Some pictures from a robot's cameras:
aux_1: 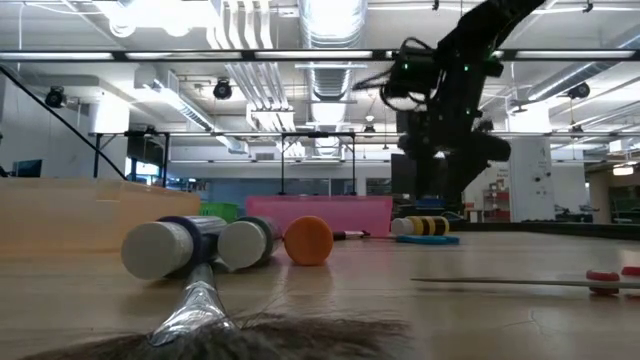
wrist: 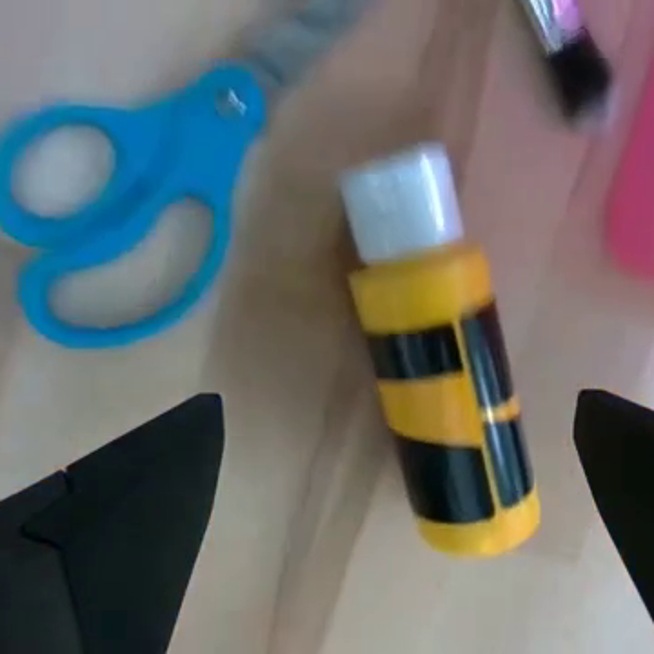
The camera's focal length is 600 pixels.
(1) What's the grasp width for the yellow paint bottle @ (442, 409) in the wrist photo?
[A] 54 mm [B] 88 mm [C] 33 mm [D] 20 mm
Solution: [C]
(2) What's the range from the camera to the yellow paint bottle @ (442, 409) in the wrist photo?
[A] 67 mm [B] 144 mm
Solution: [B]
